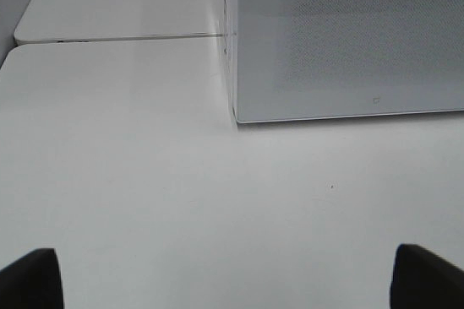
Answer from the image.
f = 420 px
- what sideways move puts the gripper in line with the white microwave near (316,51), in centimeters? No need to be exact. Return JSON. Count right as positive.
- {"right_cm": 10}
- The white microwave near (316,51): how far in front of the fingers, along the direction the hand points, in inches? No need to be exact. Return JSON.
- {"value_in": 14}
